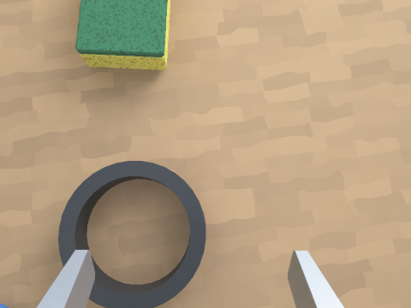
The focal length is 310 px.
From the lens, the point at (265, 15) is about 26.0 cm away.
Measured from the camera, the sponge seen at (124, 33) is 22.1 cm away.
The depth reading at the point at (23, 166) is 22.8 cm.
